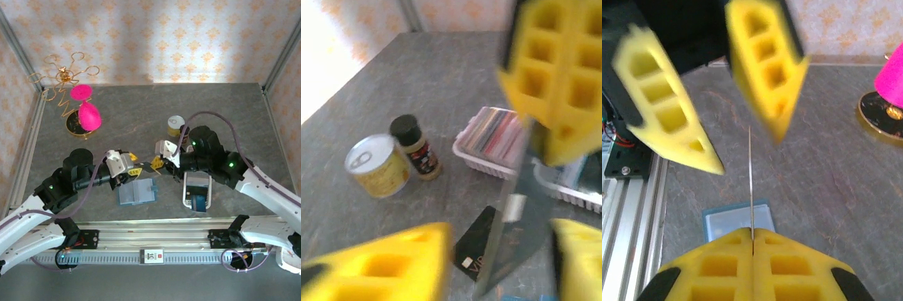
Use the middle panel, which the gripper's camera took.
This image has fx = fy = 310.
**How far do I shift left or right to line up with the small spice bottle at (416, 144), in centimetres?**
It's 10.7 centimetres left.

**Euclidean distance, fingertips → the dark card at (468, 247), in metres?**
My estimate: 0.311 metres.

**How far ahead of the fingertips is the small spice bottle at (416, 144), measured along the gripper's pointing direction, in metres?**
Roughly 0.295 metres.

